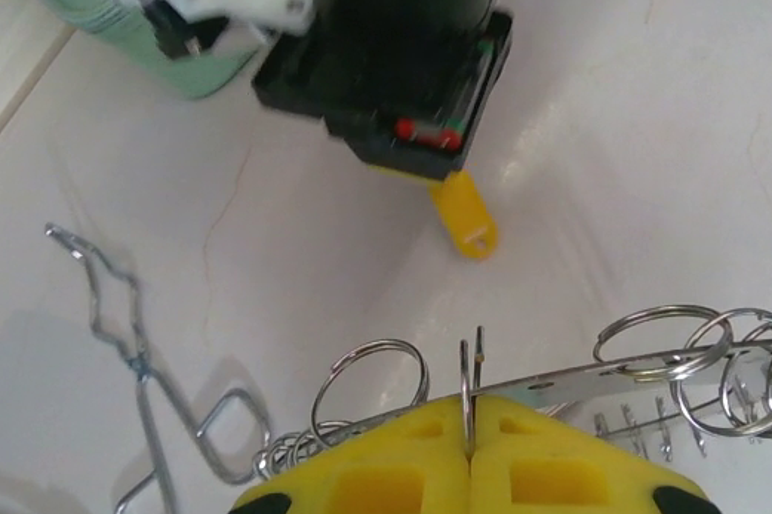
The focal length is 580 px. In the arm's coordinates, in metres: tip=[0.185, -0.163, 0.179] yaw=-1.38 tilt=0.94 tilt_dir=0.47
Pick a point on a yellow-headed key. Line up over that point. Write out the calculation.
Yellow-headed key: pixel (466, 218)
Where the gripper would land: (621, 462)
Gap right in the image ≈ -0.055 m
Gap up in the image ≈ 0.106 m
Image right, in the arm's axes = (cos(yaw), sin(yaw)) = (cos(-1.38), sin(-1.38)) = (0.190, -0.982)
Image up, in the arm's axes = (-sin(yaw), cos(yaw)) = (0.982, 0.190)
Move = gap right · image right + gap up · image up = -0.055 · (0.190, -0.982) + 0.106 · (0.982, 0.190) = (0.094, 0.074) m
New position = tip + move = (0.185, -0.163) + (0.094, 0.074) = (0.279, -0.089) m
Length of the move = √(0.094² + 0.074²) = 0.120 m
Lined up before the move (within 0.02 m)? 0.120 ≥ 0.02, so no
